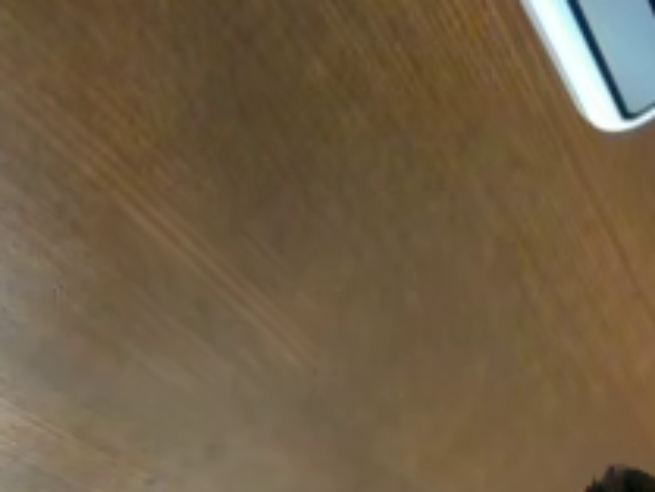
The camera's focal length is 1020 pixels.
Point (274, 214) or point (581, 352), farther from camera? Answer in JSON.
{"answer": "point (581, 352)"}

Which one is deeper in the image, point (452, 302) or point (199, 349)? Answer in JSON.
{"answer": "point (452, 302)"}

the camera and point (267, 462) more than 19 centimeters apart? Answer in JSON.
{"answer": true}

